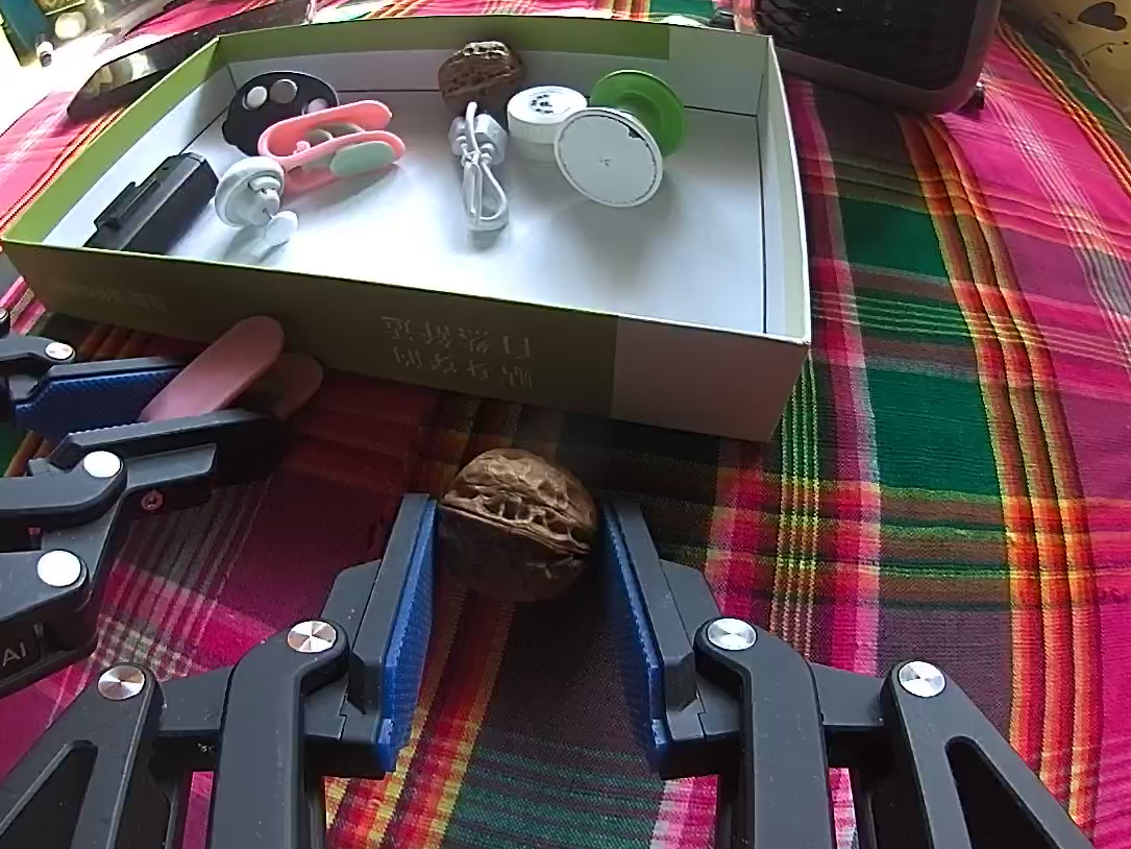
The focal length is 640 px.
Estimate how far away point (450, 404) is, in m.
0.155
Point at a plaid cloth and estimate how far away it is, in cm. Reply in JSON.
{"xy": [1039, 383], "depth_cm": 14.0}
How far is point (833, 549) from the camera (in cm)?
12.2
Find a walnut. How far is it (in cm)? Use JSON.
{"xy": [518, 525], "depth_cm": 10.9}
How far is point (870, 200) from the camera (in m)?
0.194
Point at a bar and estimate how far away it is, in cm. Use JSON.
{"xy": [226, 367], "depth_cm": 13.8}
